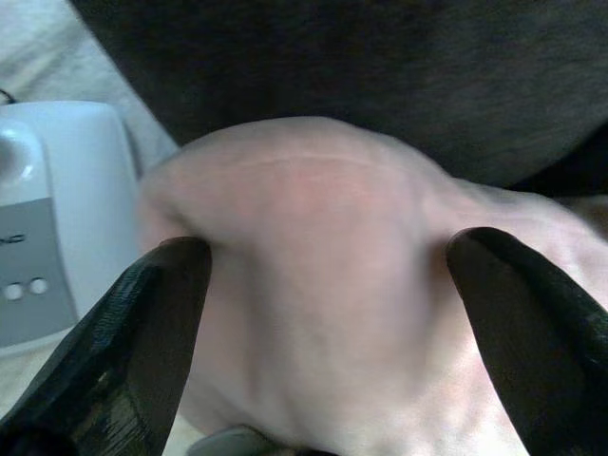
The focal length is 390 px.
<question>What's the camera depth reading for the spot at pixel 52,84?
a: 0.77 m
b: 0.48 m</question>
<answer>b: 0.48 m</answer>
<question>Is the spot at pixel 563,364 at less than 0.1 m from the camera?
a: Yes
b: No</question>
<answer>a: Yes</answer>
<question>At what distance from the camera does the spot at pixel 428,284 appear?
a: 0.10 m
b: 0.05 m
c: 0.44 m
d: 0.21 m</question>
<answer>a: 0.10 m</answer>
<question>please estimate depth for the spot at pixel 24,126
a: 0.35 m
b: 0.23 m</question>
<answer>a: 0.35 m</answer>
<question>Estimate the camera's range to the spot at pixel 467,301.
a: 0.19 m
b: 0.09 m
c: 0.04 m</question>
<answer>b: 0.09 m</answer>
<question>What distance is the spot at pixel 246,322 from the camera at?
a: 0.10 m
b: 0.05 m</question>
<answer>a: 0.10 m</answer>
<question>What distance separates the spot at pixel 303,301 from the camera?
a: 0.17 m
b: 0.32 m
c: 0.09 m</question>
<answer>c: 0.09 m</answer>
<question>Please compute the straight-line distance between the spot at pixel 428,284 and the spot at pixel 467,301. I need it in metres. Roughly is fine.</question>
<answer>0.01 m</answer>
